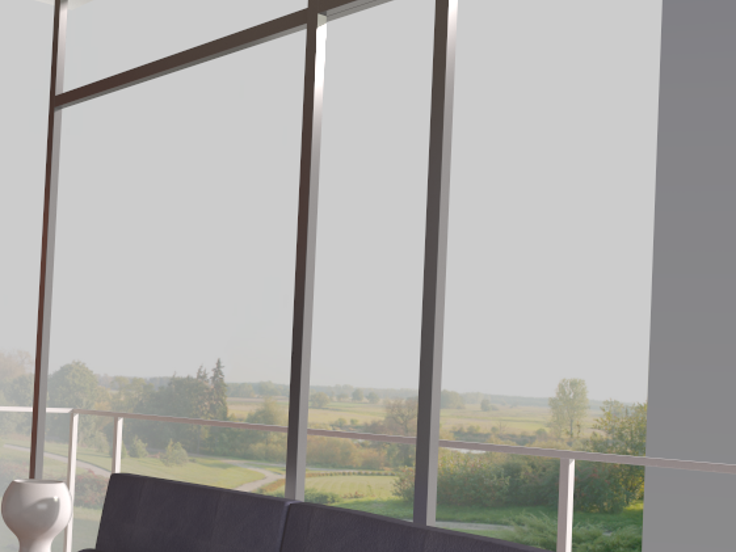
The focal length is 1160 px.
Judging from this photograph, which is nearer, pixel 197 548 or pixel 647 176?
pixel 197 548

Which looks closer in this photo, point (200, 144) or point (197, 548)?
point (197, 548)

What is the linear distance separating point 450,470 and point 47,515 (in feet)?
63.3

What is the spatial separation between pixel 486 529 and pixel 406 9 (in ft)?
33.3

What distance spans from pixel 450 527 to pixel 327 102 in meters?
8.54

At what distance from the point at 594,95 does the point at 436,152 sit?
20.8m

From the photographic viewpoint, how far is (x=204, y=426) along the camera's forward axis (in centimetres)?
2209

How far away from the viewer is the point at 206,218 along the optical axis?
2249 centimetres

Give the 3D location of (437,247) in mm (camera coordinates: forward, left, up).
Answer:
(3174, -184, 76)

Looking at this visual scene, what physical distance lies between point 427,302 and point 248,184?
19.7 m

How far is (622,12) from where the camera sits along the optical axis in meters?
23.5

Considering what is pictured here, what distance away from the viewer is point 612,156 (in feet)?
76.1

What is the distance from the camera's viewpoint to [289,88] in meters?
22.9

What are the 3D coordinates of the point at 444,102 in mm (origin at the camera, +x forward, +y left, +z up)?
(3212, -201, 465)

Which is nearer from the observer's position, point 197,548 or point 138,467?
point 197,548

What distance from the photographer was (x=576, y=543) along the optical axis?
2243cm

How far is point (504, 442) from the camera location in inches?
886

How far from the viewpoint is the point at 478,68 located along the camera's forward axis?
23.2 metres

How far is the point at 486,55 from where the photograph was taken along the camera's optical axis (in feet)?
76.1

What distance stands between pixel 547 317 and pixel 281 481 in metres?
6.01

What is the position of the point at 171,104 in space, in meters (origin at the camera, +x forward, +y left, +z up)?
(22.65, 3.83, 3.35)
